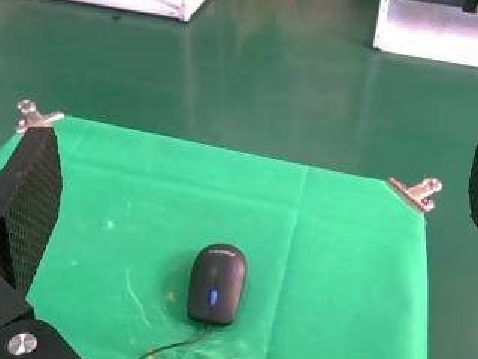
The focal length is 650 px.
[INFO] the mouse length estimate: 8.5 cm.
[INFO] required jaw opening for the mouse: 5.9 cm.
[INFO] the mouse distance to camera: 68.8 cm.
